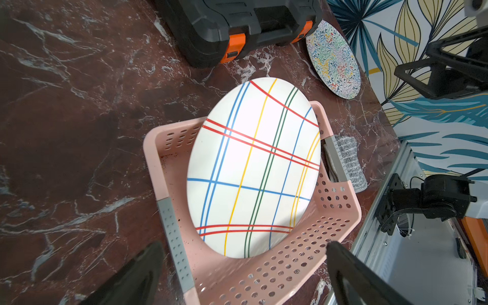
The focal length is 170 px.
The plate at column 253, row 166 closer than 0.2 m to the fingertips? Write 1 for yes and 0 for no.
1

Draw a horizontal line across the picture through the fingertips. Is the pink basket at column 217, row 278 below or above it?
below

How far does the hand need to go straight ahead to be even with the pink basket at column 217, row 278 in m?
0.077

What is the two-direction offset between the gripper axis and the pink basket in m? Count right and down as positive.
-0.036, 0.169

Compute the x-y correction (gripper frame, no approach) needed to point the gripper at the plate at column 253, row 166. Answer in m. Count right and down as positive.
0.014, 0.042

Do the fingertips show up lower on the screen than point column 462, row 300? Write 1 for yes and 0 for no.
0

